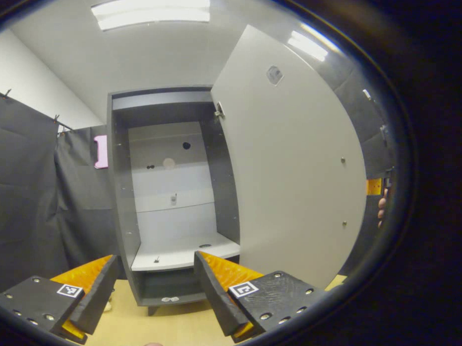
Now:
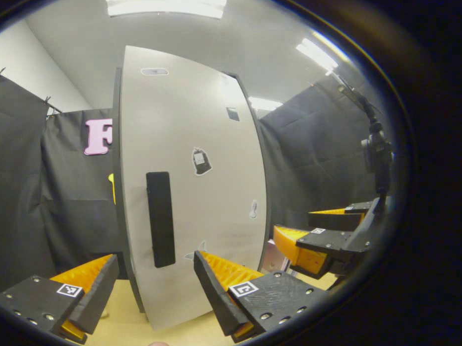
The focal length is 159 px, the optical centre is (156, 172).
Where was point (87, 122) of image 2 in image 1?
[96, 138]
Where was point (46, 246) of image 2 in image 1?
[62, 251]
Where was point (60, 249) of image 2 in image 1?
[75, 254]
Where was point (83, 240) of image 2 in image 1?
[97, 245]
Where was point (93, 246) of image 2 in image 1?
[106, 251]
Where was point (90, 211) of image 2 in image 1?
[102, 219]
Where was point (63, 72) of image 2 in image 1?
[70, 89]
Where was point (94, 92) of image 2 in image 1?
[102, 106]
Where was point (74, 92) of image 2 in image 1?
[86, 111]
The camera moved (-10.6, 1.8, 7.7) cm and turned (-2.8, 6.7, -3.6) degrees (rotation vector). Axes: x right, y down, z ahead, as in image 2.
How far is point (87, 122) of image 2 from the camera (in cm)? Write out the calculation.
Same point in image 1: (96, 138)
Lens distortion: too large to triangulate
Depth by eye ≈ 117.4 cm
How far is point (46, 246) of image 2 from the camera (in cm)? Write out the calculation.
Same point in image 1: (62, 251)
Lens distortion: too large to triangulate
Depth by eye ≈ 76.9 cm
